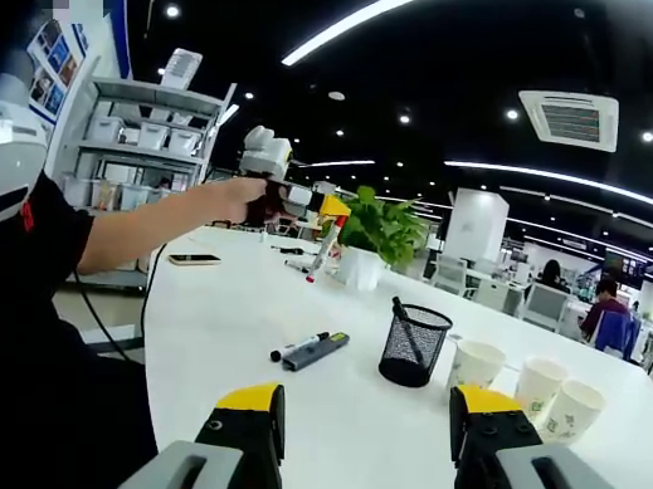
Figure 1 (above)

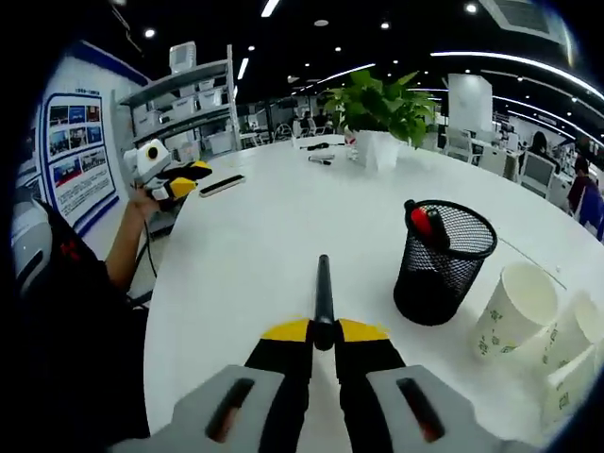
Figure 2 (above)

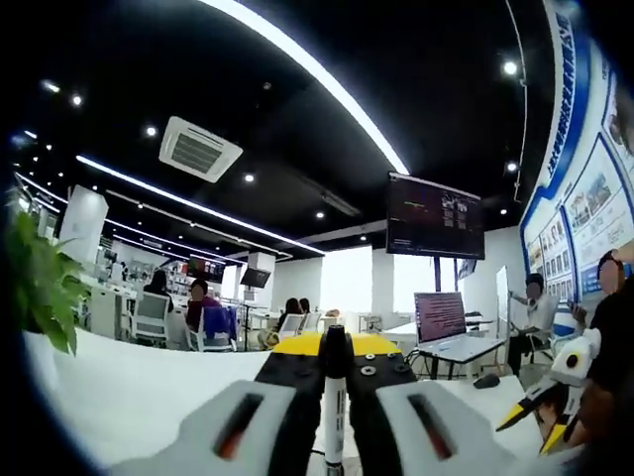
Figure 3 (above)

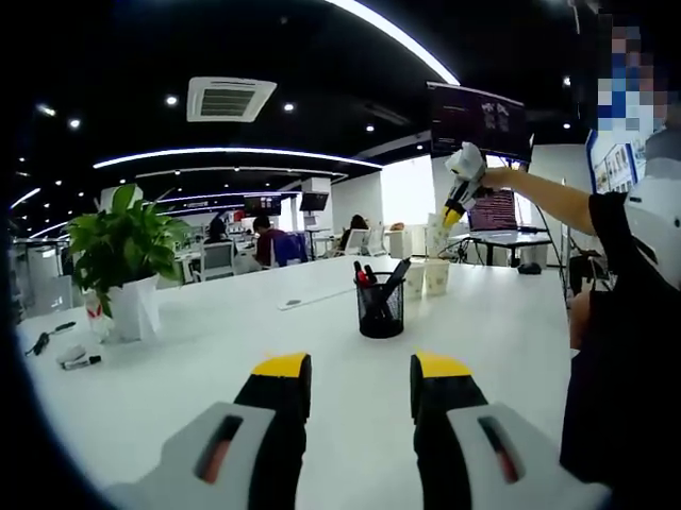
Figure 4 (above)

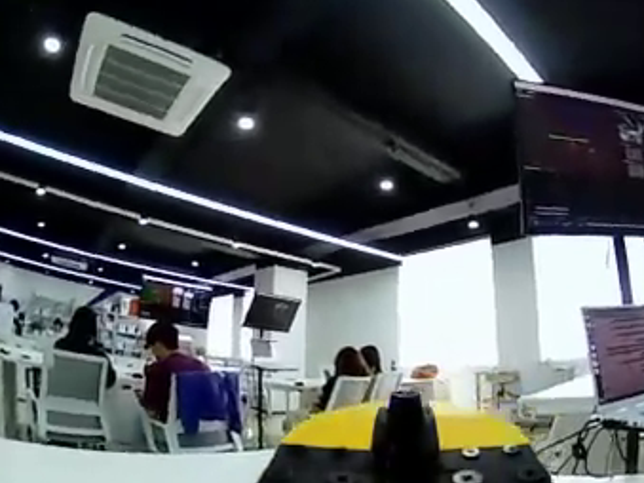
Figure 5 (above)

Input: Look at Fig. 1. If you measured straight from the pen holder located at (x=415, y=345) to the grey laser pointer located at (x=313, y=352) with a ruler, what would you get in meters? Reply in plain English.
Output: The Euclidean distance from the pen holder located at (x=415, y=345) to the grey laser pointer located at (x=313, y=352) measures 0.14 m.
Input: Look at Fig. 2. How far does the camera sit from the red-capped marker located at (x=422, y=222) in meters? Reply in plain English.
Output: The picture puts the red-capped marker located at (x=422, y=222) at a depth of 0.13 m.
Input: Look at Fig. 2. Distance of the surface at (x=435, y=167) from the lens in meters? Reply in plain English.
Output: The surface at (x=435, y=167) appears at a camera distance of 0.64 m.
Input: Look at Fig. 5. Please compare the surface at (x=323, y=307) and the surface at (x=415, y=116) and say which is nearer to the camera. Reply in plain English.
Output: Weighing the surface at (x=323, y=307) against the surface at (x=415, y=116) for camera distance, the nearer is the surface at (x=415, y=116).
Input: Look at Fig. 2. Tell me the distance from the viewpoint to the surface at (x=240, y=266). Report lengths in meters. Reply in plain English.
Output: The distance from the camera to the surface at (x=240, y=266) is 0.27 m.
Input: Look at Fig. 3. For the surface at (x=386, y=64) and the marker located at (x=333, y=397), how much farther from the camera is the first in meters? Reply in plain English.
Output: Along the optical axis, the surface at (x=386, y=64) is offset behind the marker located at (x=333, y=397) by 1.17 m.
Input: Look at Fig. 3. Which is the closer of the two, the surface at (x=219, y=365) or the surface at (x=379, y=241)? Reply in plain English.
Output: Comparing how far the surface at (x=219, y=365) and the surface at (x=379, y=241) are from the camera, the nearer is the surface at (x=219, y=365).
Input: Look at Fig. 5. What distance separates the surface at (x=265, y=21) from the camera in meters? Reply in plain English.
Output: The range from the camera to the surface at (x=265, y=21) is 2.15 m.
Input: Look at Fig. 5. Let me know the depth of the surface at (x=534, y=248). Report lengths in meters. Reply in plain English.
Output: The range from the camera to the surface at (x=534, y=248) is 4.34 m.
